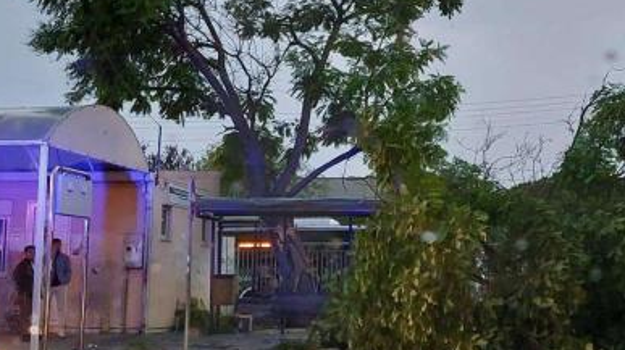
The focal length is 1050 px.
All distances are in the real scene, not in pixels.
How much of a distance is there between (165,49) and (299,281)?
556 cm

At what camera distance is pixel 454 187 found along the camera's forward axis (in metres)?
13.6

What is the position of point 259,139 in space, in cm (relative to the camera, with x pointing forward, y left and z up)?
(2238, 113, 76)

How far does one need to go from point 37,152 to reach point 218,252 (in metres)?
5.59

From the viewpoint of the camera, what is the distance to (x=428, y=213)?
1232 cm

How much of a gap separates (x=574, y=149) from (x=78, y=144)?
727 cm

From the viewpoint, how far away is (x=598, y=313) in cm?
1316

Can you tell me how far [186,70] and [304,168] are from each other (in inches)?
171

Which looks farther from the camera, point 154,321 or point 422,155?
point 154,321

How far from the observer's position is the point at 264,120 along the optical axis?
885 inches

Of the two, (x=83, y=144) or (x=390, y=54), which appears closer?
(x=83, y=144)

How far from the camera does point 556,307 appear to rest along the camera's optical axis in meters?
12.2

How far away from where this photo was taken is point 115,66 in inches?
814

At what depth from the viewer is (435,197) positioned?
1238cm

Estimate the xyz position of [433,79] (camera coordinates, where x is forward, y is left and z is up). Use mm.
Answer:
(20427, -2377, 1868)

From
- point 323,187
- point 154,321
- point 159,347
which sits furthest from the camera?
point 323,187

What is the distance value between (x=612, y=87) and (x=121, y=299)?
920 centimetres

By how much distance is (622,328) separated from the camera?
42.5 ft

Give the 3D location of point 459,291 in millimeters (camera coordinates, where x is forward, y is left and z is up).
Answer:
(12172, -1720, -1357)

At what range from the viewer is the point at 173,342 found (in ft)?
54.8

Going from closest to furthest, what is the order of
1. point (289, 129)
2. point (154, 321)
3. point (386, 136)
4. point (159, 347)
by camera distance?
point (386, 136)
point (159, 347)
point (154, 321)
point (289, 129)

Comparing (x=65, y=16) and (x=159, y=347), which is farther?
(x=65, y=16)

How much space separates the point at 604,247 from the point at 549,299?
1.23 metres
